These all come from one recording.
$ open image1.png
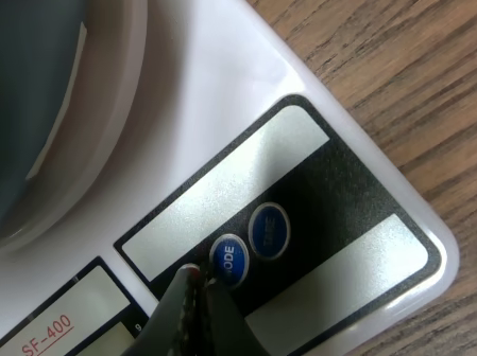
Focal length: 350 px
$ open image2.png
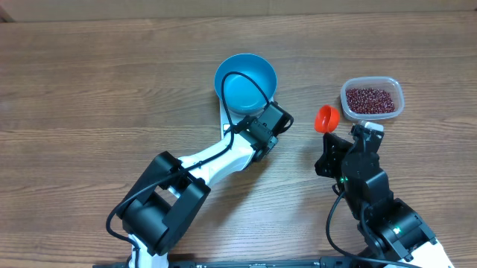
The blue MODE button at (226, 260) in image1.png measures 1.0 cm across.
